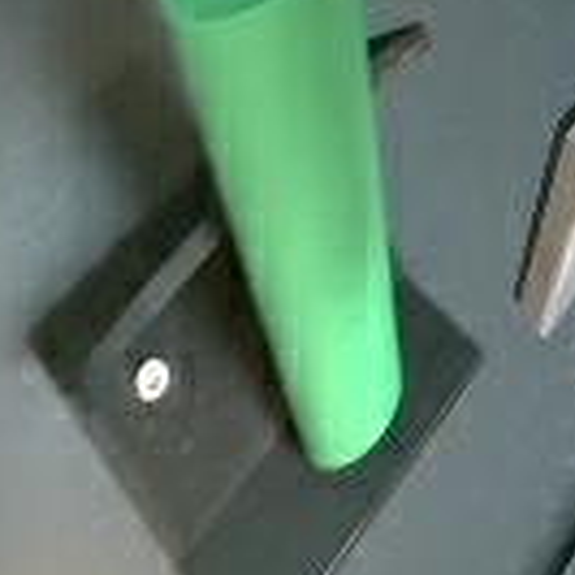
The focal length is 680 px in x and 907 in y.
From the camera's viewpoint, the farther of the spot at (317, 348) and the spot at (296, 183) is the spot at (317, 348).
The segment joining the spot at (296, 183) and the spot at (231, 525) has a length of twelve centimetres.
The actual distance between the spot at (97, 520) and the spot at (317, 348) is close to nine centimetres.
Out of the spot at (456, 153) and the spot at (231, 525), closest to the camera is the spot at (231, 525).
A straight line from the spot at (447, 2) to the spot at (456, 153) would be five centimetres long.
Looking at the spot at (447, 2) and the spot at (97, 520), the one further back is the spot at (447, 2).
